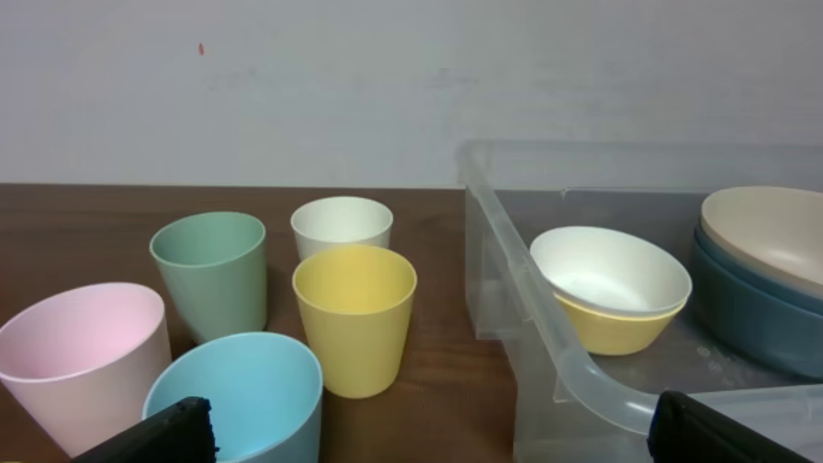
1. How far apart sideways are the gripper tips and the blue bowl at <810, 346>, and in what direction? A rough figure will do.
It comes to 25 centimetres right.
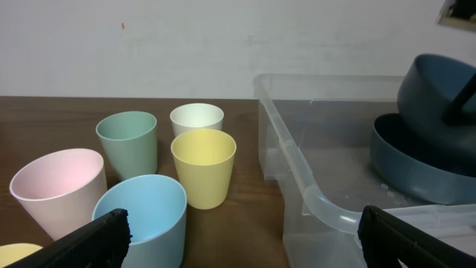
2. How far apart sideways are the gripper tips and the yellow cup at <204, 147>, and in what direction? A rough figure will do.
It comes to 5 centimetres left.
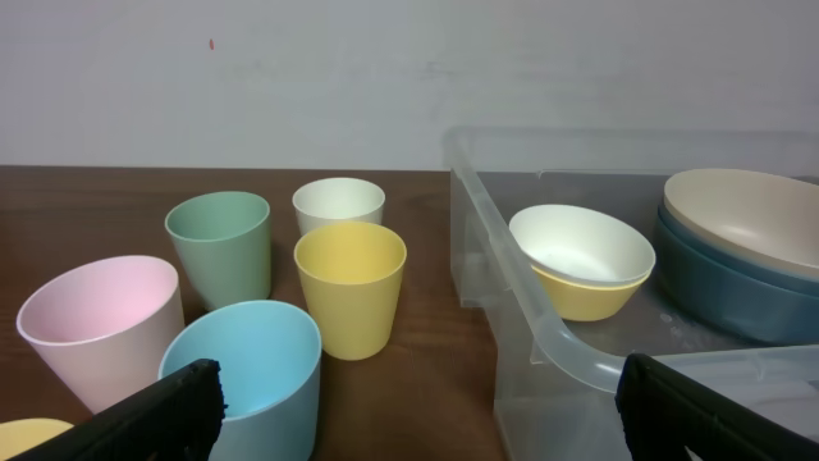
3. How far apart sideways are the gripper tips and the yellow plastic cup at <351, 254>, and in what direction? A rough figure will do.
It comes to 5 centimetres left.
